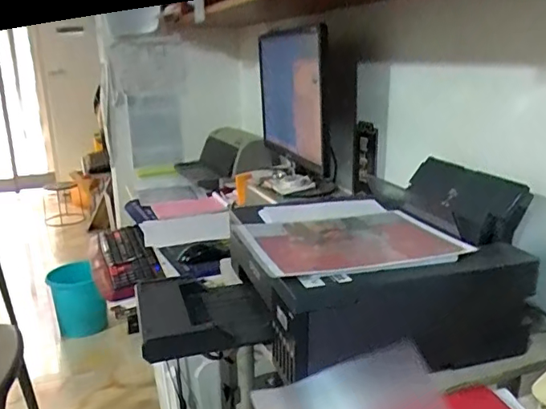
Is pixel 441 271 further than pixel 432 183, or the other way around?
pixel 432 183

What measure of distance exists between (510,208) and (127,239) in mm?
1148

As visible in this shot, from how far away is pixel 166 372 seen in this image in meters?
1.247

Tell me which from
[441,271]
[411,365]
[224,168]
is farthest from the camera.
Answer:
[224,168]

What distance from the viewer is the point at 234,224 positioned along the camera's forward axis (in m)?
0.880

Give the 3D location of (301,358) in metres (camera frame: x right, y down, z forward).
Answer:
(0.035, 0.189, 0.626)

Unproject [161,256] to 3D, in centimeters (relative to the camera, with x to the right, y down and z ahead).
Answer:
(-27.2, 12.7, 124.3)

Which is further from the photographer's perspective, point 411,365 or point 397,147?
point 397,147

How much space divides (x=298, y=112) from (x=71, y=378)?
142.4cm

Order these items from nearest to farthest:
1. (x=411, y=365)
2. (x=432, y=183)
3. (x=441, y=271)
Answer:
(x=411, y=365) → (x=441, y=271) → (x=432, y=183)

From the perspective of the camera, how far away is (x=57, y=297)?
2.446m

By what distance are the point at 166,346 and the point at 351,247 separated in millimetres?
300

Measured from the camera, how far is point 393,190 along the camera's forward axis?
1019mm

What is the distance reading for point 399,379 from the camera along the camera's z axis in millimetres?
598

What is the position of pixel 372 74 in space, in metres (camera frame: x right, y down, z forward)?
(0.243, -0.316, 1.239)

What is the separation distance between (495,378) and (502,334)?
0.205ft

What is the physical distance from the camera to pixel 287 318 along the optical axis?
648 millimetres

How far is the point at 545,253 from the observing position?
0.821 metres

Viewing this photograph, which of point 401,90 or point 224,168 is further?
point 224,168

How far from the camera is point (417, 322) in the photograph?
68.4 cm

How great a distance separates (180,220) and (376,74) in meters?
0.762

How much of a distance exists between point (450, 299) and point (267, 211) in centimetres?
36.9

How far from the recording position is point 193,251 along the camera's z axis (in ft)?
3.899
